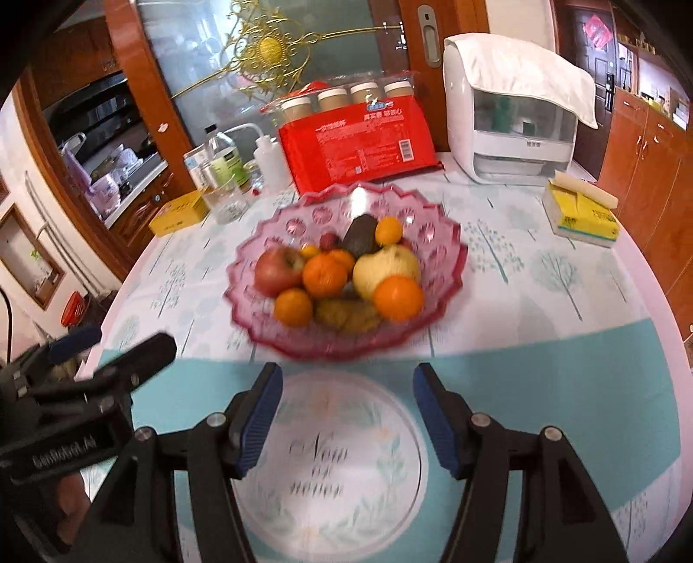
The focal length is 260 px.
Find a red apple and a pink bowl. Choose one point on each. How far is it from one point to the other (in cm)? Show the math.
Red apple: pixel (280, 266), depth ≈ 27.5 cm
Pink bowl: pixel (297, 225), depth ≈ 37.0 cm
Gap in the image plane ≈ 7.2 cm
Depth gap = 37.0 - 27.5 = 9.5 cm
Total distance = sqrt(gap in the image plane^2 + depth gap^2) = sqrt(7.2^2 + 9.5^2) = 11.9 cm
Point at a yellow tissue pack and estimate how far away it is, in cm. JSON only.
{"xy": [566, 218], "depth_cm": 28.9}
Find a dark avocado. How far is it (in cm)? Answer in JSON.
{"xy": [359, 239], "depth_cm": 31.5}
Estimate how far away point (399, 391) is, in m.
0.247
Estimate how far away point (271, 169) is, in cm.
51.3
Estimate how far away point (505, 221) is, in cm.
36.0
